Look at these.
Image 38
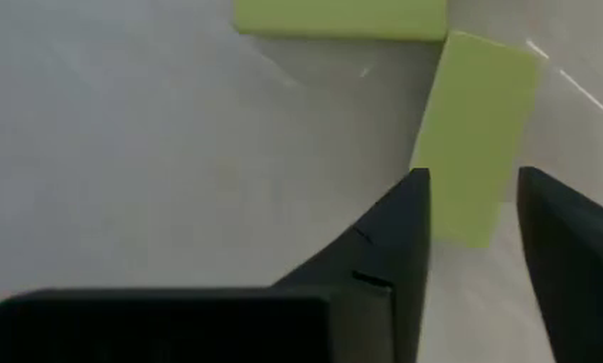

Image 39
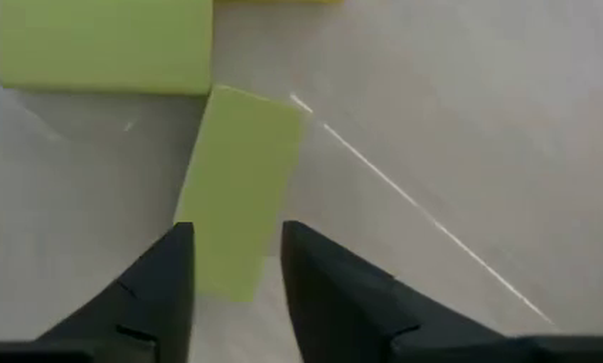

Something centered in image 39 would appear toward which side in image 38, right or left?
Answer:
right
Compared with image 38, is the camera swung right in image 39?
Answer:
yes
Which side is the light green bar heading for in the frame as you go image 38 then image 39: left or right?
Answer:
left
